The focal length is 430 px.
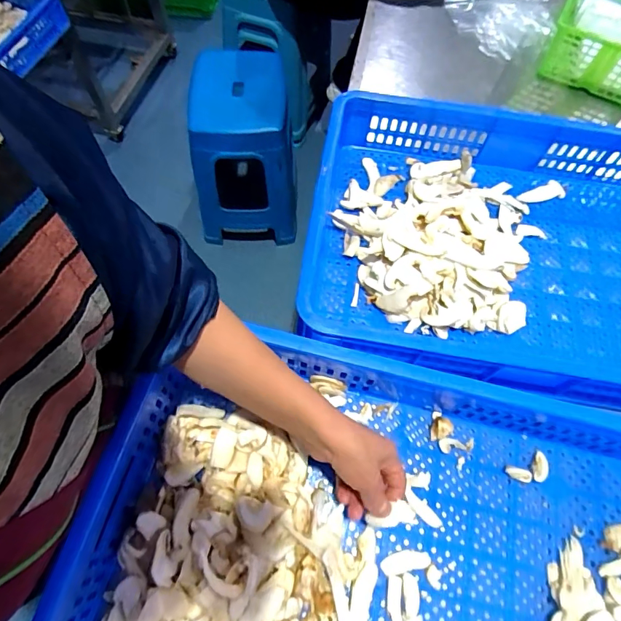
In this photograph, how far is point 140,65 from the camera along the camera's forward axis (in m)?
1.880

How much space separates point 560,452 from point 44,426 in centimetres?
55.4

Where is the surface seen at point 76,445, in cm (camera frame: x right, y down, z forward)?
(-13.7, 7.8, 24.9)

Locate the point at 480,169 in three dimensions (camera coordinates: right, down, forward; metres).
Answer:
(0.286, -0.238, 0.726)

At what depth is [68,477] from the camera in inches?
9.91

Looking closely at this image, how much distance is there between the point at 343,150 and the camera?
0.723 meters

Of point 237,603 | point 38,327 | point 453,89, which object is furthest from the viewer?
point 453,89

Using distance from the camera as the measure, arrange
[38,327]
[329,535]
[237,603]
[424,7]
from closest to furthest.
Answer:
[38,327] < [237,603] < [329,535] < [424,7]

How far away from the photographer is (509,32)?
93.1cm

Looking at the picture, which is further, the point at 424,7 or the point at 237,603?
the point at 424,7

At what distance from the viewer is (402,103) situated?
2.142 feet

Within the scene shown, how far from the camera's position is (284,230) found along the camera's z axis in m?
1.440

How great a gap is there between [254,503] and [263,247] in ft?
3.739

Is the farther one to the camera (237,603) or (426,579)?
(426,579)

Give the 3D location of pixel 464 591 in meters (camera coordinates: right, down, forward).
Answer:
(0.165, 0.300, 0.474)

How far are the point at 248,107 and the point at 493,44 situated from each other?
60.1 centimetres

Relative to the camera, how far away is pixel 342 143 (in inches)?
28.73

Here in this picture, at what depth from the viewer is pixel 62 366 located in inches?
8.67

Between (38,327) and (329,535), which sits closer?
(38,327)

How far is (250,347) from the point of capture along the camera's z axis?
39.8 cm

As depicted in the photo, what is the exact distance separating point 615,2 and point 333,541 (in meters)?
1.215

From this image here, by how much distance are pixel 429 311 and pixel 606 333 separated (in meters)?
0.258

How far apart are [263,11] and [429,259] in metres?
1.104
